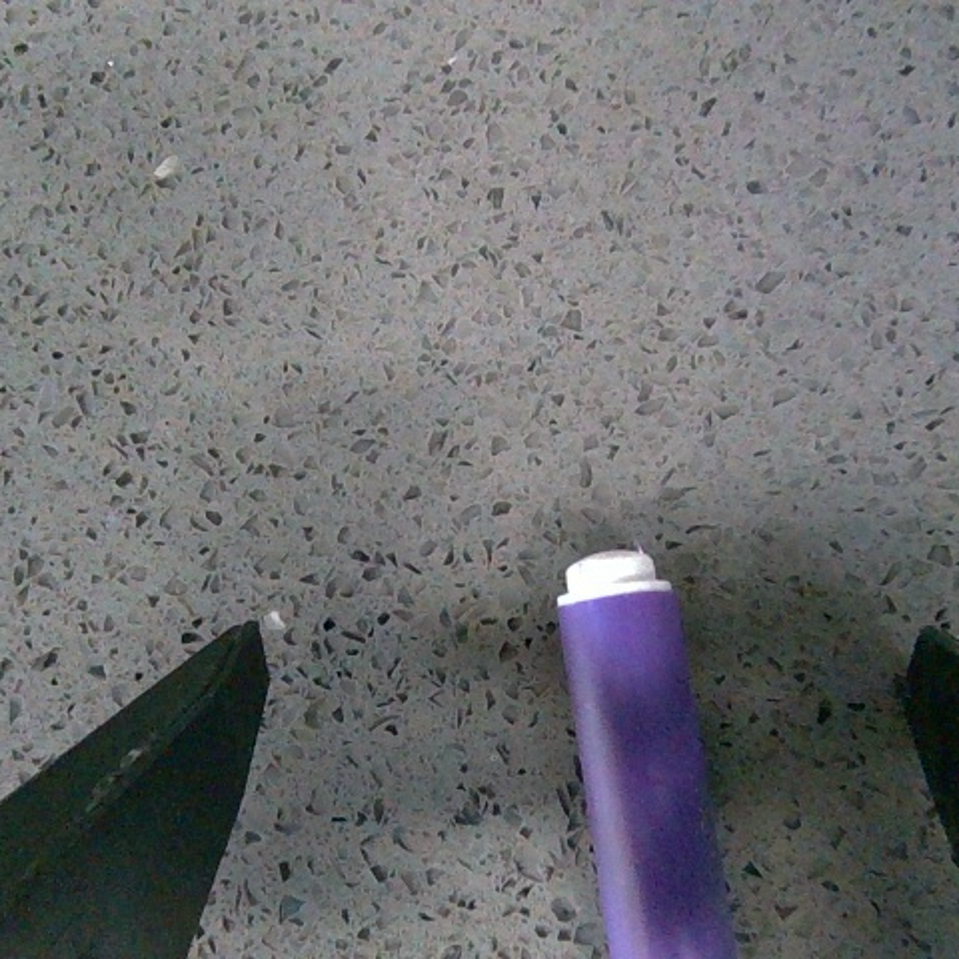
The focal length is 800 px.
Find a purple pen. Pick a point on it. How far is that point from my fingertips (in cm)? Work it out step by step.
Where the fingertips would meet: at (573, 659), depth ≈ 10.2 cm
Purple pen: at (660, 880), depth ≈ 9.6 cm
Ahead = object depth − fingertip depth = 9.6 − 10.2 = -0.6 cm
Right of the fingertips ≈ 1.0 cm
Down from the fingertips ≈ 2.6 cm
Total distance = √(ahead² + right² + down²) = √((-0.6)² + 1.0² + 2.6²) = 2.8 cm
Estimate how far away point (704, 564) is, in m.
0.11
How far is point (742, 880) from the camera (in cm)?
10.3
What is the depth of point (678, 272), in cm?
12.4
